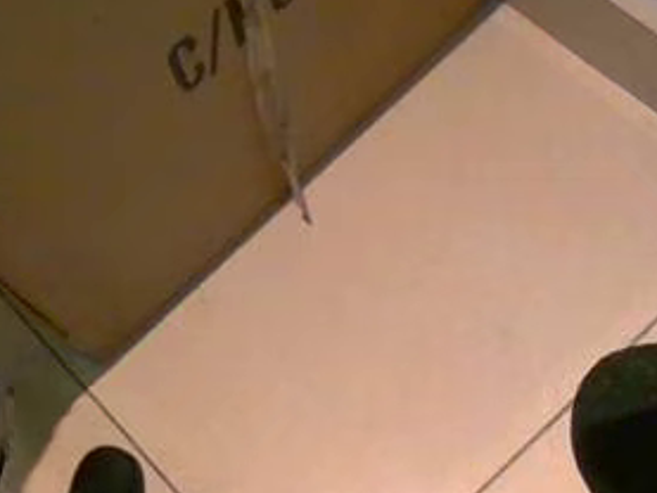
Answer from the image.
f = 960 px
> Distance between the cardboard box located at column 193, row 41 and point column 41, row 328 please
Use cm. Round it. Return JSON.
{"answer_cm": 34}
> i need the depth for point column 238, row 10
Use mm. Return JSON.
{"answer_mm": 580}
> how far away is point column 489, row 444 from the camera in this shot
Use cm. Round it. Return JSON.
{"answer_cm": 73}
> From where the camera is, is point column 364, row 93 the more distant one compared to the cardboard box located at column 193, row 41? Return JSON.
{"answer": true}
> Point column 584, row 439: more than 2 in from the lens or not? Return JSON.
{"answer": true}
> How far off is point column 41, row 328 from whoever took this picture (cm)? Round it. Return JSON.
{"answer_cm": 79}
